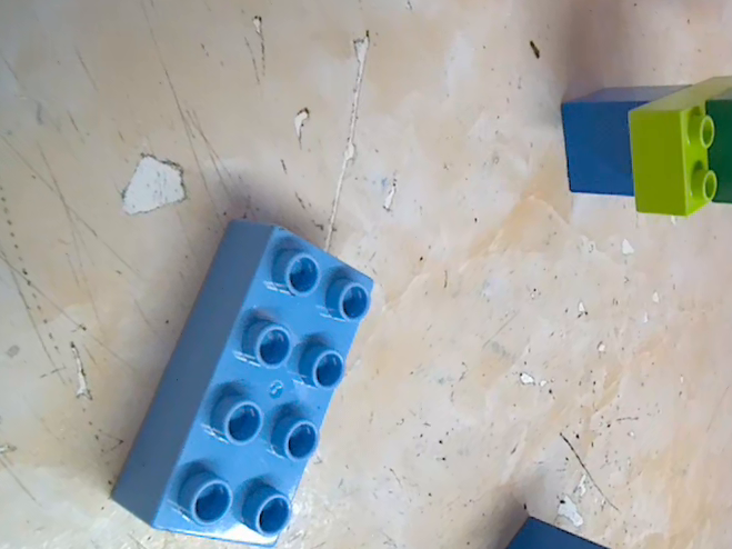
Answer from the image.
Q: Please tell me the depth of the point at x=394, y=66 as seen from the camera.
A: Around 0.212 meters.
Q: What distance separates the point at x=410, y=115 from the camera?
A: Around 0.217 meters.
Q: What distance separates the point at x=710, y=149 from the point at x=394, y=66?
A: Around 0.101 meters.
Q: distance from camera to the point at x=241, y=440?
A: Around 0.165 meters.
Q: How far apart, point to point, are the point at x=317, y=166 and the point at x=241, y=440?
A: Around 0.069 meters.
Q: Need depth of the point at x=710, y=149 from the camera.
A: Around 0.219 meters.
Q: How far from the camera would you say the point at x=109, y=373 is?
A: Around 0.173 meters.
Q: distance camera the point at x=352, y=185
A: Around 0.207 meters.
